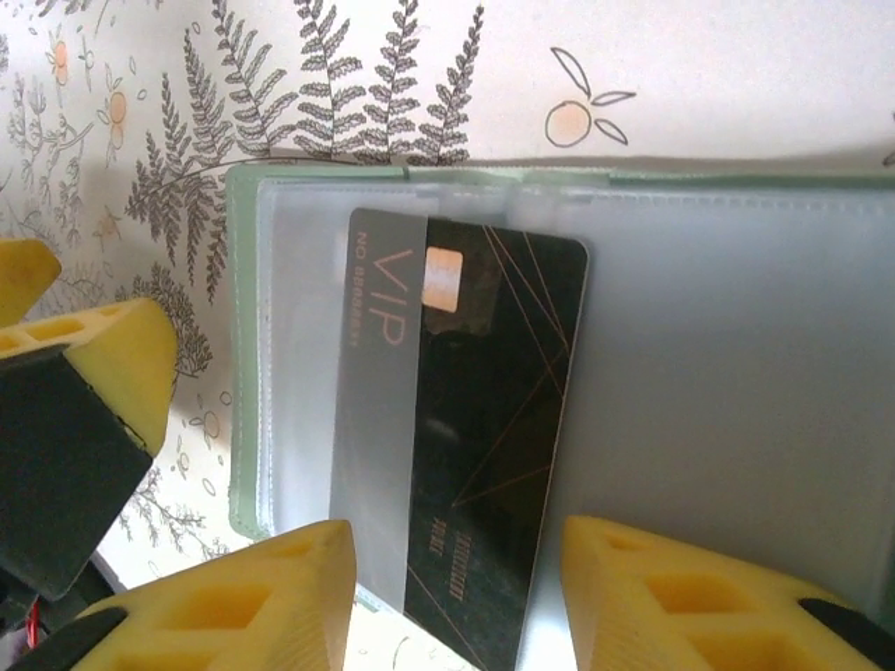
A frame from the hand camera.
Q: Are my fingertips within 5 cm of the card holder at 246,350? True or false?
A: false
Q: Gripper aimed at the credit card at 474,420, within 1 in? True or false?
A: true
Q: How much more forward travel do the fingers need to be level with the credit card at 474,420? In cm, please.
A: 2.1 cm
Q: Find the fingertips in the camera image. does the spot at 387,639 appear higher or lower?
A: lower
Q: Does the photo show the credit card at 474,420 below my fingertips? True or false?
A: false
